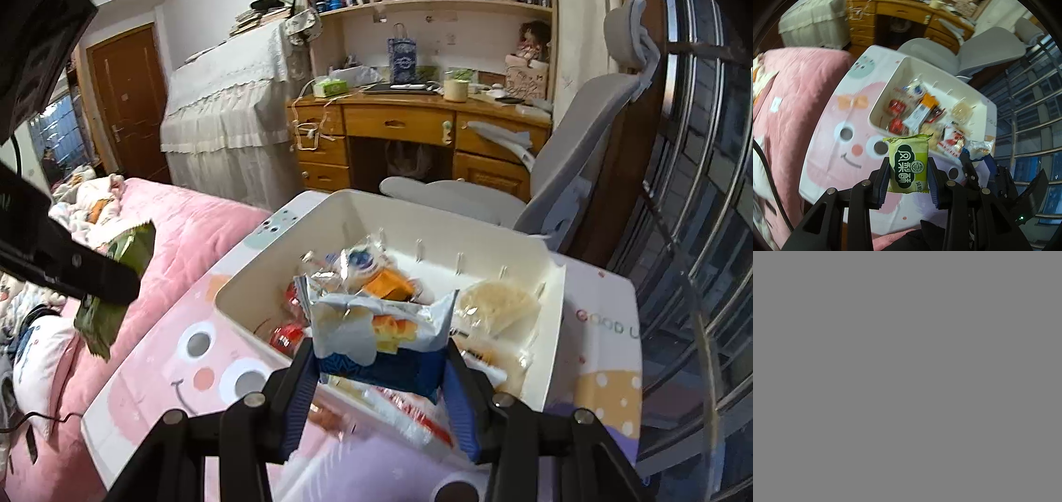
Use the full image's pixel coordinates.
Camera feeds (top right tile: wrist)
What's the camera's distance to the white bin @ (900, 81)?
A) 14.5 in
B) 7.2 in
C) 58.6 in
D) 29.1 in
A) 14.5 in
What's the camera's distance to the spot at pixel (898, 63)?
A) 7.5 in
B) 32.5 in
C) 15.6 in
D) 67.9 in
C) 15.6 in
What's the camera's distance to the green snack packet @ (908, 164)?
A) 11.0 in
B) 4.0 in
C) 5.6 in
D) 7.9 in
B) 4.0 in
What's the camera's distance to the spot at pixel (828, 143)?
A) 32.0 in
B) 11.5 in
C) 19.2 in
B) 11.5 in
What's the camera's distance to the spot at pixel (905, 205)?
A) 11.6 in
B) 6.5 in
A) 11.6 in
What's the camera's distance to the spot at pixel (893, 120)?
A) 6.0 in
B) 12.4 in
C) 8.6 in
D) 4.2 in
B) 12.4 in
